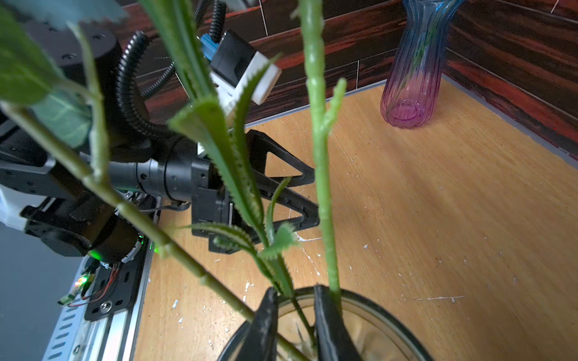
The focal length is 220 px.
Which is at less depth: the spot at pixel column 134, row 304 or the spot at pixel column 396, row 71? The spot at pixel column 134, row 304.
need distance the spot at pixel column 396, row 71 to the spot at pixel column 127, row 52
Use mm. 426mm.
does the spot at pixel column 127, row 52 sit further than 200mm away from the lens No.
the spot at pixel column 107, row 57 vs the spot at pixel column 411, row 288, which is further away The spot at pixel column 411, row 288.
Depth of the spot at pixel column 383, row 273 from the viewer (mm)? 298mm.
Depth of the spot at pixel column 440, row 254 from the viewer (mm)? 298mm.
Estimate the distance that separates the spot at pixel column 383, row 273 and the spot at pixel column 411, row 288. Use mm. 35mm.
